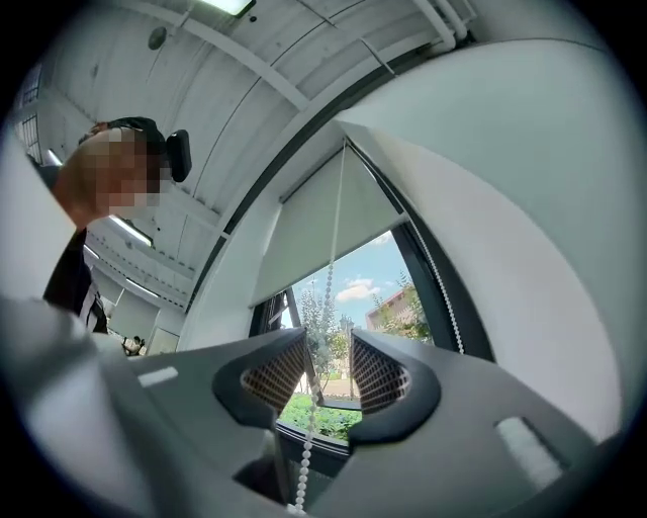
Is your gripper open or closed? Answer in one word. Open
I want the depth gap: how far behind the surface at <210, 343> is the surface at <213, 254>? 58.7 inches.
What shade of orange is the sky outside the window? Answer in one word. Blue
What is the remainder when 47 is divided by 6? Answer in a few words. The remainder is 5
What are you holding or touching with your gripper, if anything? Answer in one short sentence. I don't appear to be gripping anything, though a beaded chain hangs between my fingers.
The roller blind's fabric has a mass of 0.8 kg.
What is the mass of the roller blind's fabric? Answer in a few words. 0.8 kg
